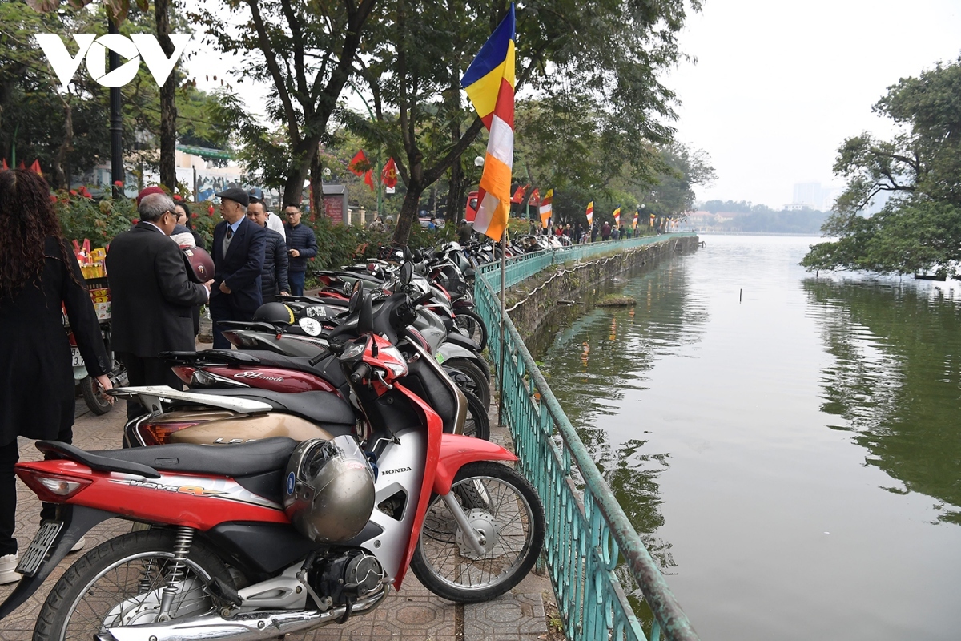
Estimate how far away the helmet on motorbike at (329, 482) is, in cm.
256.8
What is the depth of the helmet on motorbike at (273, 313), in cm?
494.1
